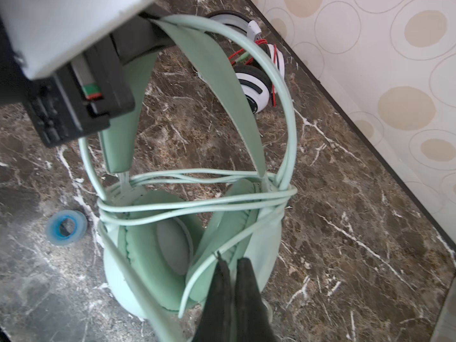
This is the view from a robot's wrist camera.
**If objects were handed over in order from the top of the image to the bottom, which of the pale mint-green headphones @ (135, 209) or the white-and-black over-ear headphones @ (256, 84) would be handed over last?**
the pale mint-green headphones

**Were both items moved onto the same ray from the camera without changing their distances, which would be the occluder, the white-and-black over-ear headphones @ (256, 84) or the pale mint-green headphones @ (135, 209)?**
the pale mint-green headphones

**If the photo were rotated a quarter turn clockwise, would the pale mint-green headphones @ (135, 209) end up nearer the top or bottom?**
top

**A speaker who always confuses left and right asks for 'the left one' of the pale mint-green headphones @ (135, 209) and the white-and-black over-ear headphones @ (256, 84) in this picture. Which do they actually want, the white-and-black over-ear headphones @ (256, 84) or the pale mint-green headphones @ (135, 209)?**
the white-and-black over-ear headphones

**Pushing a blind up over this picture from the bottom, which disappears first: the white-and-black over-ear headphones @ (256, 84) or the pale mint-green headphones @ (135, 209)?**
the pale mint-green headphones

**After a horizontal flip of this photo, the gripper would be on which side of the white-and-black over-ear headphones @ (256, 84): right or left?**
right

